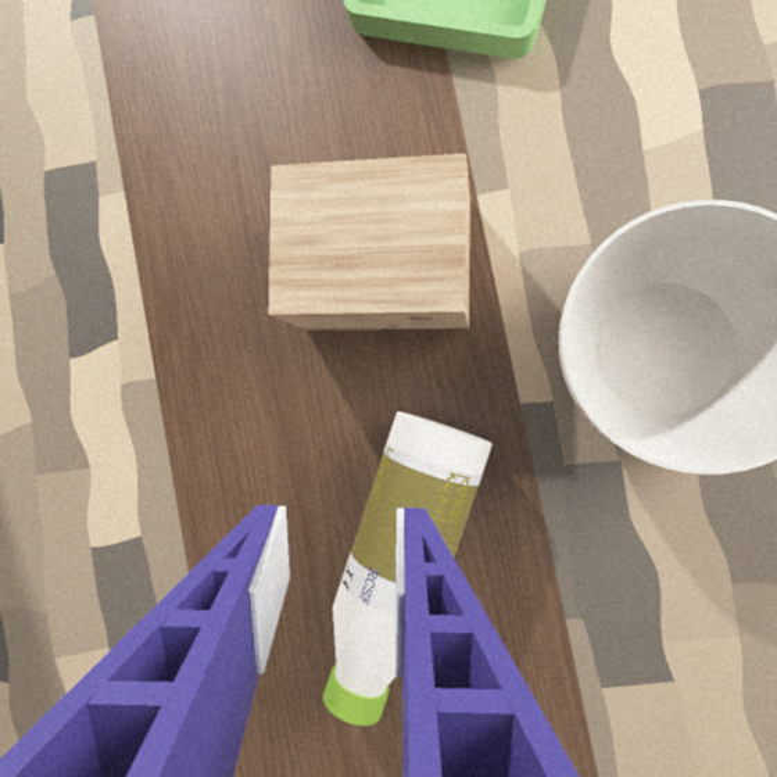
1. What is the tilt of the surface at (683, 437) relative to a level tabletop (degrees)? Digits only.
55
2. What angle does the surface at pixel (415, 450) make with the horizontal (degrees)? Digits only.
19
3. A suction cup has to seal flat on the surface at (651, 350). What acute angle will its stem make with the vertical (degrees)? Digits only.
0
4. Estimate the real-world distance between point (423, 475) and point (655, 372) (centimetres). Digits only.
12.7
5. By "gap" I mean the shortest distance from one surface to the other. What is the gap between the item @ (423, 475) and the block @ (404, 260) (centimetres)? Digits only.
4.5
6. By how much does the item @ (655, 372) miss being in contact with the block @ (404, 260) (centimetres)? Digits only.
4.1
